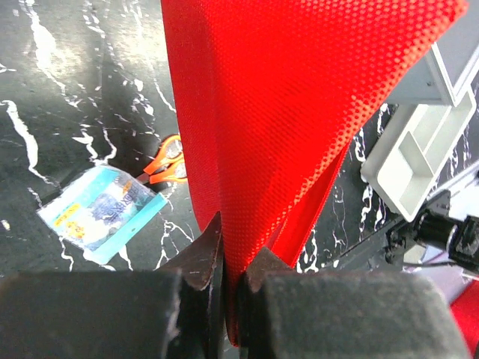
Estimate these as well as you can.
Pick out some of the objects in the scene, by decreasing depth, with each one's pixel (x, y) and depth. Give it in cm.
- white compartment tray: [403, 165]; 47.5 cm
- orange scissors: [164, 167]; 26.8 cm
- clear blue plastic pouch: [99, 212]; 23.5 cm

